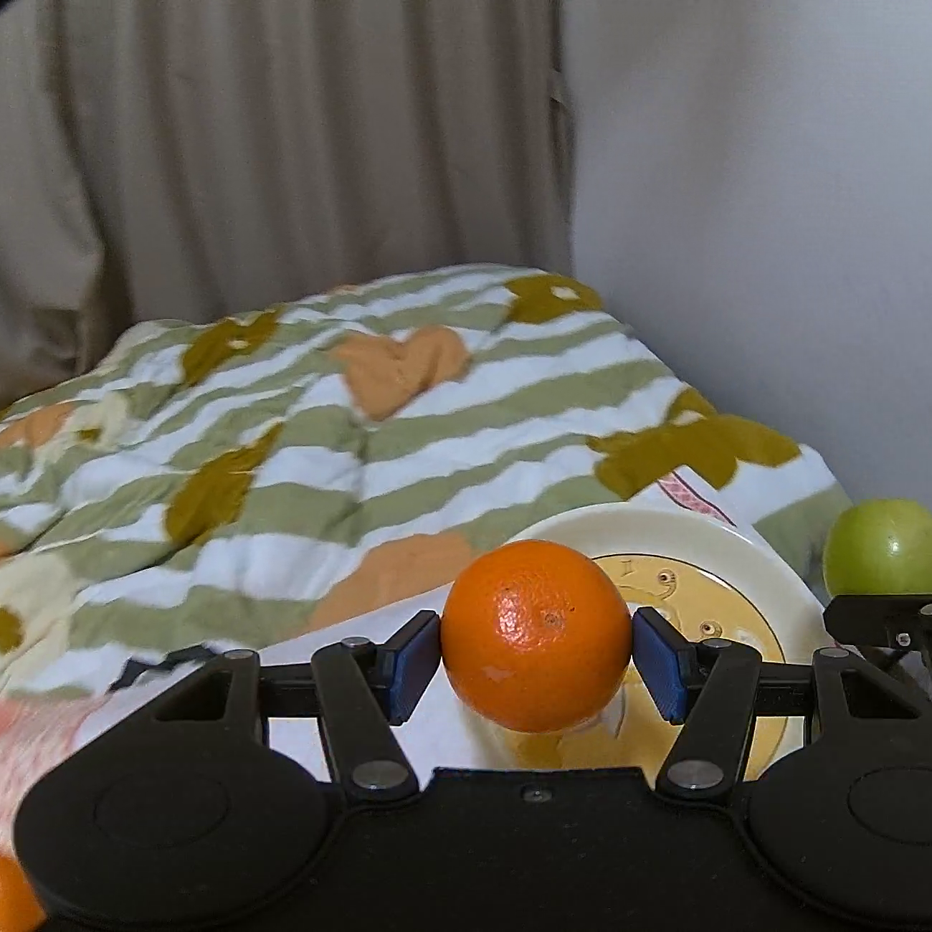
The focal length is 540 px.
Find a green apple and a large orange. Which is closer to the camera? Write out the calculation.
Green apple: pixel (883, 545), depth ~ 16.2 cm
Large orange: pixel (537, 626), depth ~ 12.8 cm
Comparison: 12.8 < 16.2
Closer: large orange
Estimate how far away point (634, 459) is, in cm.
56.2
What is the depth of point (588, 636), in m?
0.130
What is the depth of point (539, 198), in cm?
117.8
